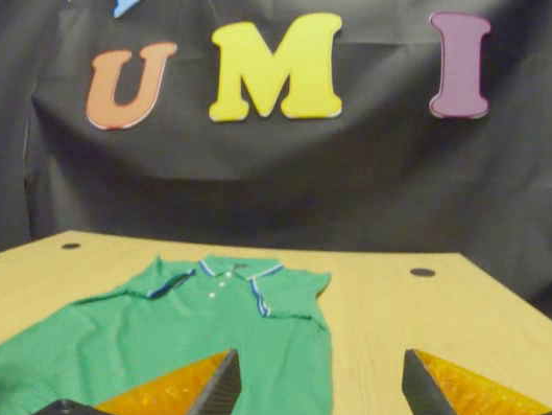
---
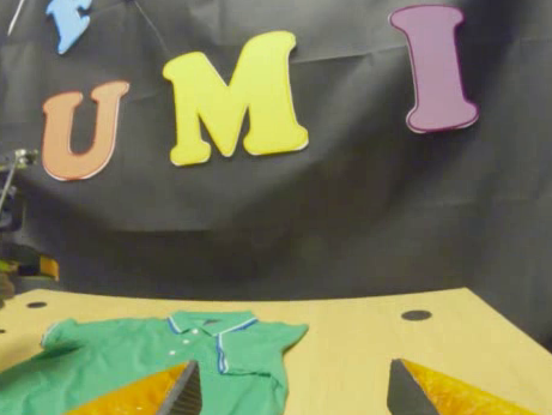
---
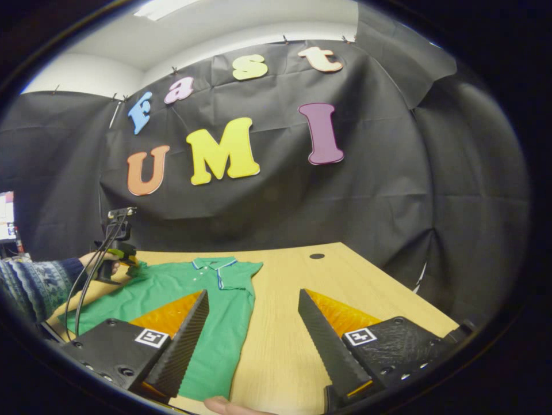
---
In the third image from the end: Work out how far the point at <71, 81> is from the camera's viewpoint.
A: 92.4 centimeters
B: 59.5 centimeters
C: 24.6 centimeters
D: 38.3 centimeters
A: 92.4 centimeters
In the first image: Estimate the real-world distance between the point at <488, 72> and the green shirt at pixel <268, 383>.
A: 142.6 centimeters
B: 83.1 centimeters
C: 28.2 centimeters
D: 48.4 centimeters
B: 83.1 centimeters
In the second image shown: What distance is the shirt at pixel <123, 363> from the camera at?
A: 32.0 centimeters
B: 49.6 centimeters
B: 49.6 centimeters
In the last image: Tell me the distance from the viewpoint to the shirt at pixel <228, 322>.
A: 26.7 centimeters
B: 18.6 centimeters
A: 26.7 centimeters
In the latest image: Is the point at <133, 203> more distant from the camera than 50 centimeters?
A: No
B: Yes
B: Yes
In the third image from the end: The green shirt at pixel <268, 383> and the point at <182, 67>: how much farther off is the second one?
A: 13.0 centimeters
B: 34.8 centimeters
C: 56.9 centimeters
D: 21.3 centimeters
C: 56.9 centimeters
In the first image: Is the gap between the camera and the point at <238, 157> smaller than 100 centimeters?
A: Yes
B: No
A: Yes
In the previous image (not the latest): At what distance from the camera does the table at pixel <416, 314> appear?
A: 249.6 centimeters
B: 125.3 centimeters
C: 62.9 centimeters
C: 62.9 centimeters
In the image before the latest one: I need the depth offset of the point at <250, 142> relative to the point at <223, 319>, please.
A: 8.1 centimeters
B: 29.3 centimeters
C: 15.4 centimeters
C: 15.4 centimeters
